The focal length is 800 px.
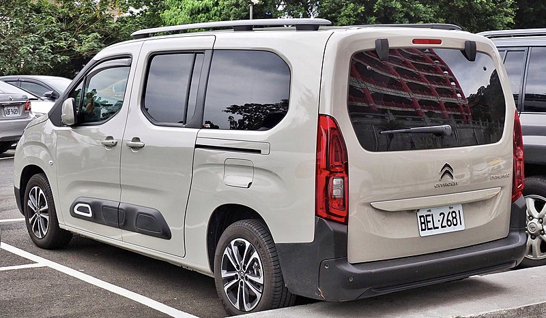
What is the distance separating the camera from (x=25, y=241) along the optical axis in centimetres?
739

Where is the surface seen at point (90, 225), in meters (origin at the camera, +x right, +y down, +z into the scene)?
(-1.43, 0.52, 6.25)

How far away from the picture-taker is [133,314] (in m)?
5.18

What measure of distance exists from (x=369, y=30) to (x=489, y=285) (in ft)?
6.48

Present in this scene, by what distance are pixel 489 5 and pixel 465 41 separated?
30.1 metres

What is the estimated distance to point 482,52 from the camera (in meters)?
5.07

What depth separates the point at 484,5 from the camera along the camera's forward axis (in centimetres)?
3347

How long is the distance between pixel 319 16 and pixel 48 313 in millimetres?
30461

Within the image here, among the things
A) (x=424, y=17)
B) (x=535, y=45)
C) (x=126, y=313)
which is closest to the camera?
(x=126, y=313)

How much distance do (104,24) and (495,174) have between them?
33.1 metres

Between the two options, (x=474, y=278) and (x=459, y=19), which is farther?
(x=459, y=19)

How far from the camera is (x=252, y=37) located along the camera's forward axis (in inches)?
193

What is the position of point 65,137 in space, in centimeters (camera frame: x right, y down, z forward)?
(-167, -18, 643)

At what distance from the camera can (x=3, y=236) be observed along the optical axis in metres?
7.60

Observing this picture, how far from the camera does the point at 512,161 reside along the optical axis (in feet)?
16.9

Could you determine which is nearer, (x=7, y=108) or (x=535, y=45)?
(x=535, y=45)

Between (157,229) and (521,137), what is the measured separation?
99.2 inches

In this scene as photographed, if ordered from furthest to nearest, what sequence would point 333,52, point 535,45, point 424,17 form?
1. point 424,17
2. point 535,45
3. point 333,52

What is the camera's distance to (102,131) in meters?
6.01

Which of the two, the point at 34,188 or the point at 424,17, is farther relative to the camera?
the point at 424,17

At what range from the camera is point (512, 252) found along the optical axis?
16.6 feet

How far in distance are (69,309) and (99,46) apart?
101ft

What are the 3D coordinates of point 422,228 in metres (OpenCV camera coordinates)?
(0.86, 0.40, 4.60)
